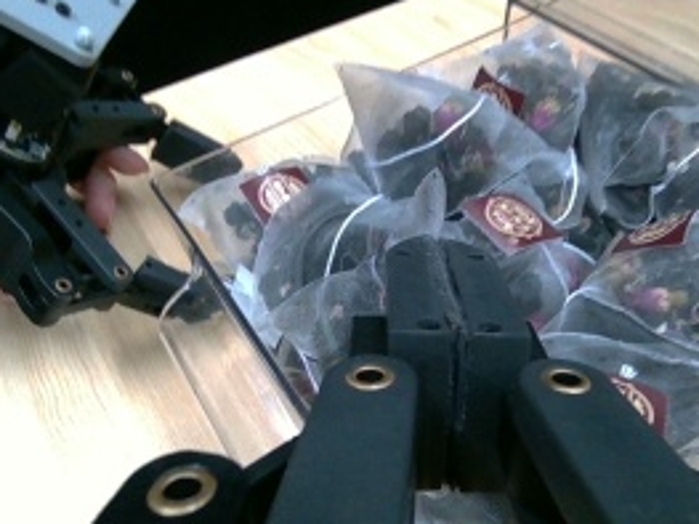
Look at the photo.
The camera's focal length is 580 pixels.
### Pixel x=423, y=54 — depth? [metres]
The distance between the lens and pixel x=423, y=54 is 0.387 metres.

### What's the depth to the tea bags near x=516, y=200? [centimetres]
The distance between the lens and the tea bags near x=516, y=200 is 15.2 centimetres.

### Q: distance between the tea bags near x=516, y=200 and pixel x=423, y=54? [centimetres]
In the real scene, the tea bags near x=516, y=200 and pixel x=423, y=54 are separated by 26.5 centimetres, point to point.

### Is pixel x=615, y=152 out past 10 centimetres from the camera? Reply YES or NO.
YES.

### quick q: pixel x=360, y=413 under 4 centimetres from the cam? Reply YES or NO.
NO.

